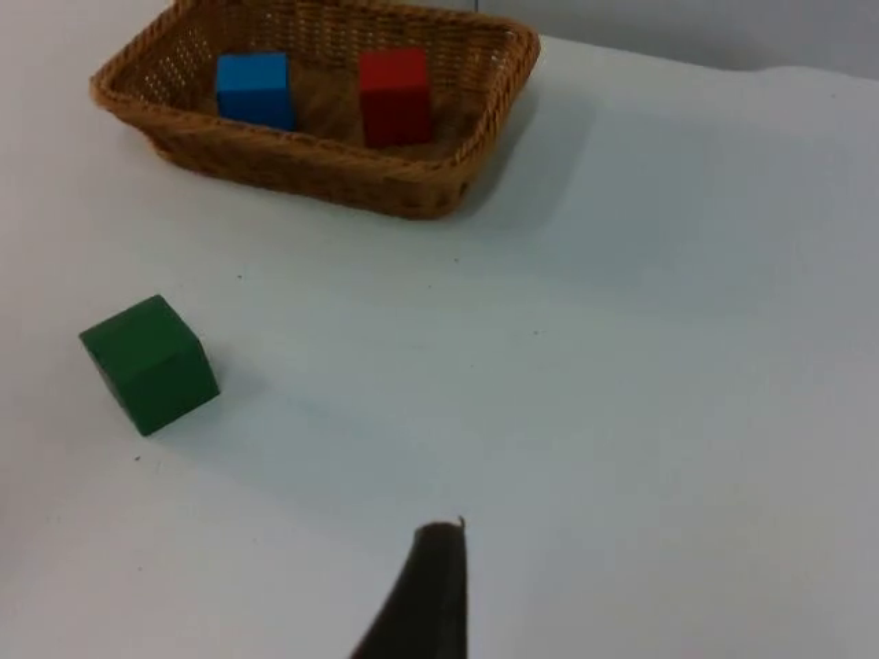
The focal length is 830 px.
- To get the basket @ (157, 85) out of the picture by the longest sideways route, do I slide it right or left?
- Right.
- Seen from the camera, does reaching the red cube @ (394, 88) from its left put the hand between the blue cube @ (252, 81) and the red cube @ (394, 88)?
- Yes.
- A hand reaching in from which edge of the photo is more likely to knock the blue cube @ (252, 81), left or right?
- Left.
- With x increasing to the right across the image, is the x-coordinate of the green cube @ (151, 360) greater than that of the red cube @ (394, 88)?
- No.
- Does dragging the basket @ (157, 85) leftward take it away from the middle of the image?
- Yes.
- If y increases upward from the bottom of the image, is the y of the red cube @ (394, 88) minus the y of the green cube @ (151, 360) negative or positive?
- Positive.
